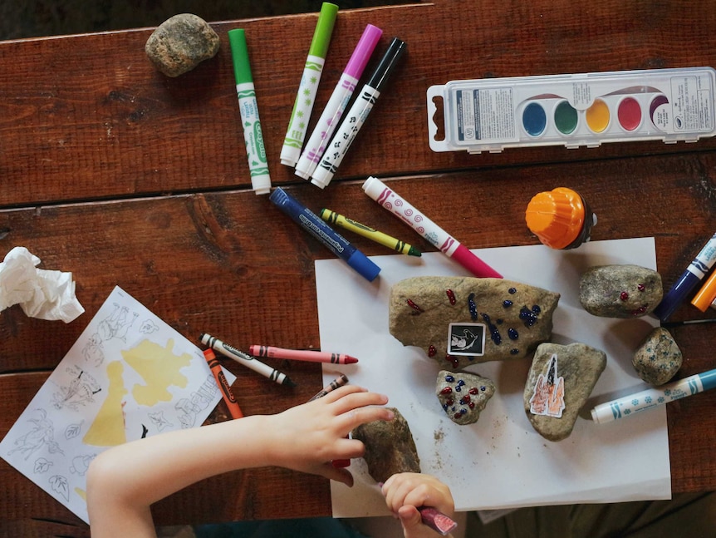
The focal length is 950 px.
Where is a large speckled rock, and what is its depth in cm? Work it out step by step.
Location: (470, 318)
Endpoints: (389, 316), (551, 321)
Apparent size = √((551 − 389)² + (321 − 316)²) = 162 px
True size ≈ 13.1 cm
Distance from the camera = focal length × true size / apparent size = 950 × 13.1 / 162 = 76.8 cm
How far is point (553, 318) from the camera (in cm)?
78.7
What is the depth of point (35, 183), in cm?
79.5
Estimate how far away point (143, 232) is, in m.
0.79
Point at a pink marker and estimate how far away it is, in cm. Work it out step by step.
Location: (337, 102)
Endpoints: (301, 175), (375, 27)
Apparent size = √((375 − 301)² + (175 − 27)²) = 165 px
True size ≈ 13.5 cm
Distance from the camera = focal length × true size / apparent size = 950 × 13.5 / 165 = 77.7 cm
